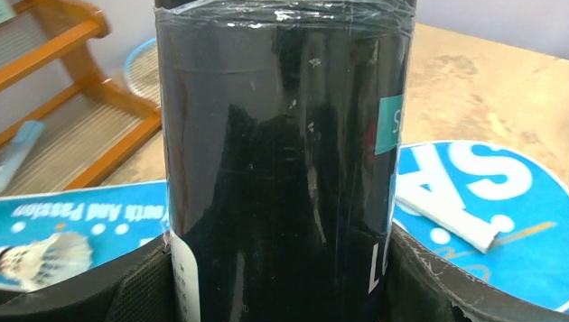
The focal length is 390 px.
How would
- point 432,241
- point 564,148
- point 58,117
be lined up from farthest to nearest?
point 58,117
point 564,148
point 432,241

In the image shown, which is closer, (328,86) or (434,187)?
(328,86)

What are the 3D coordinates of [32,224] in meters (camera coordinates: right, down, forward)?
(-0.264, 0.066, 0.423)

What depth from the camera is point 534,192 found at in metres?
0.419

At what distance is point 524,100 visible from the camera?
0.551 meters

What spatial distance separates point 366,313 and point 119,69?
2.266 ft

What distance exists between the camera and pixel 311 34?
0.073m

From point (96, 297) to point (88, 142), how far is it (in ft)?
1.782

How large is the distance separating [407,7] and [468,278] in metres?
0.067

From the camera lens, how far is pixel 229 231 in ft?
0.285

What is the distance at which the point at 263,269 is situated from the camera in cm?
8.7

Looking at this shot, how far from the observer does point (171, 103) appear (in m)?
0.089

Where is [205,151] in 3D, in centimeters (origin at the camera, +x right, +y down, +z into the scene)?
(-1.7, -0.2, 8.4)

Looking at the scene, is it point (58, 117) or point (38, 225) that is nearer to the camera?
point (38, 225)

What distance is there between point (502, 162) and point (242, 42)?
468 mm

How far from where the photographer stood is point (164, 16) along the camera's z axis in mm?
83

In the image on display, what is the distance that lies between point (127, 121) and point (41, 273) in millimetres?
281

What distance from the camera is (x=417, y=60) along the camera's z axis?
0.636 metres

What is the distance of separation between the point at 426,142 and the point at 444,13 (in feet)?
1.176

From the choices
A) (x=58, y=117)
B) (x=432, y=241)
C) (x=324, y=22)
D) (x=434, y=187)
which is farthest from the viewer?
(x=58, y=117)

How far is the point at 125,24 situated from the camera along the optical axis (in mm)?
690

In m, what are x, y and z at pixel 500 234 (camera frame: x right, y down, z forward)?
(0.232, 0.078, 0.398)

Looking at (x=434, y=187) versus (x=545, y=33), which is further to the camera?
(x=545, y=33)
